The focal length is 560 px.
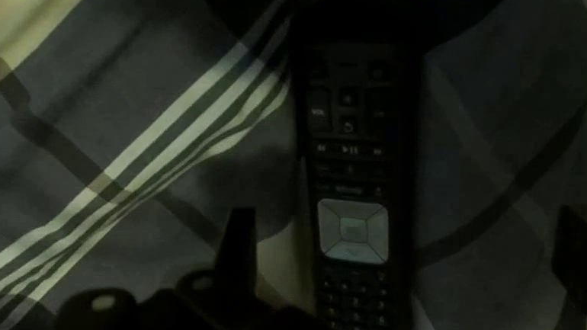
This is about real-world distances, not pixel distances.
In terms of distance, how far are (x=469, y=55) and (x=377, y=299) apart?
0.125 meters

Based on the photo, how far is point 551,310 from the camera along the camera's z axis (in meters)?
0.267

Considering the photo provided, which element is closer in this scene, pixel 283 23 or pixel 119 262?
pixel 283 23

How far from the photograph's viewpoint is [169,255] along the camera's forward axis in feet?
0.856

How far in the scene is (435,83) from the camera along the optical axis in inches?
8.94

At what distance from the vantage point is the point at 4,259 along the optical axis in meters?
0.235

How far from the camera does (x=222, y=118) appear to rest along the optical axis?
8.67 inches

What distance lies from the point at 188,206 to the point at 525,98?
152 millimetres

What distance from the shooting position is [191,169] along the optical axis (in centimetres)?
23.8

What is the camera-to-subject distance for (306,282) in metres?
0.294

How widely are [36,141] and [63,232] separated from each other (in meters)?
0.042

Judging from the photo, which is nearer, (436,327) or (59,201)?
(59,201)

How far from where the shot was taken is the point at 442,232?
254 mm

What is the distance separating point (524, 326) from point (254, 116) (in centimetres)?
16.4

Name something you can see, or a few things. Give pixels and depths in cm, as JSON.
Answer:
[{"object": "black remote", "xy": [354, 171], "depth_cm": 24.7}]

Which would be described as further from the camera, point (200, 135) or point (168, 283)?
point (168, 283)

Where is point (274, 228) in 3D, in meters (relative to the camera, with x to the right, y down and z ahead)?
(-0.009, 0.030, 0.270)

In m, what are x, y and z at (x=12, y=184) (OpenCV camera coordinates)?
(-0.106, 0.007, 0.213)
